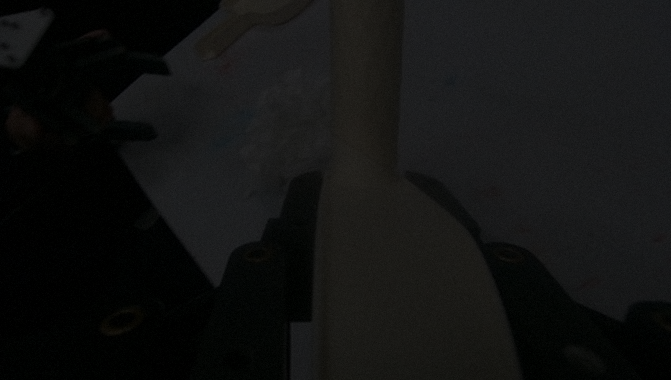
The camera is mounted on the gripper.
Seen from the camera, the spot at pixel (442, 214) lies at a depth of 8.6 cm.
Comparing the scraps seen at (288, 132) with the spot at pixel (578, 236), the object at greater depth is the scraps seen at (288, 132).
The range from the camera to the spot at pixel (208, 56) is 45.8 cm.
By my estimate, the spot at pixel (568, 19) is 24.7 cm from the camera.
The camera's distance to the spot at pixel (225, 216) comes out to 27.7 cm.
